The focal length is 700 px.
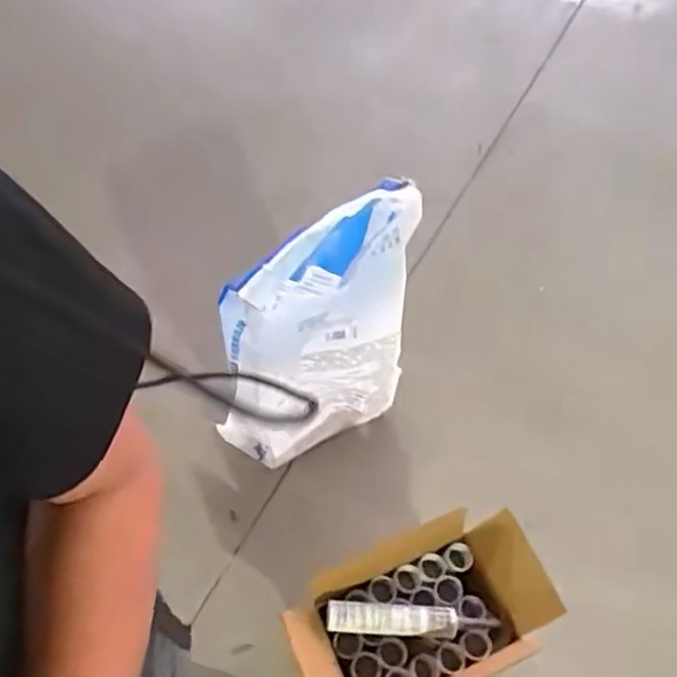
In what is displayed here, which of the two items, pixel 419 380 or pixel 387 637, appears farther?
pixel 419 380

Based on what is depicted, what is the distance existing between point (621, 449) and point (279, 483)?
103.6 centimetres

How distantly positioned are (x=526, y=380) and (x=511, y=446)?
0.705 feet

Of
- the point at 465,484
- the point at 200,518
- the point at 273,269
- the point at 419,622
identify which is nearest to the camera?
the point at 273,269

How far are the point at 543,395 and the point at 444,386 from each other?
302mm

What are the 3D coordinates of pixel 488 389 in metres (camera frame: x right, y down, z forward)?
(0.446, 0.152, 2.073)

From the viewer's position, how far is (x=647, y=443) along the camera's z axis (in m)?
1.993

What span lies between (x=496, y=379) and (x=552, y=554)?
1.724 feet

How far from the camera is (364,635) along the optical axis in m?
1.216

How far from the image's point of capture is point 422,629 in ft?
3.948

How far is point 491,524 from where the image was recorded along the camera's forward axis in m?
1.281

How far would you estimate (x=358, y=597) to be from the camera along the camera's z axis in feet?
4.145

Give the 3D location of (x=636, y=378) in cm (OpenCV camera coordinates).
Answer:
(82.9, 11.0, 193.7)

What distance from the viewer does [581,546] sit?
78.49 inches

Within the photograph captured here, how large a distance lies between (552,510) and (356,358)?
1000 millimetres

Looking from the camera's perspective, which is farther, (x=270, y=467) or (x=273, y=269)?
(x=270, y=467)

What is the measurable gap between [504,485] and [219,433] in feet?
3.190

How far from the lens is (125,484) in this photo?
0.412 m

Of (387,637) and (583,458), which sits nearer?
(387,637)

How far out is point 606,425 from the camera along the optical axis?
2.025 m

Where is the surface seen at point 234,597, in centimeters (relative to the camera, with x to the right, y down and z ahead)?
(-22.4, 55.7, 149.8)

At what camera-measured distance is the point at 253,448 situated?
5.144ft

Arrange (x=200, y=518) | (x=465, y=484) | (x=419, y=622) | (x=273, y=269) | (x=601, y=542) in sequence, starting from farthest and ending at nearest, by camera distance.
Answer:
(x=465, y=484)
(x=601, y=542)
(x=200, y=518)
(x=419, y=622)
(x=273, y=269)
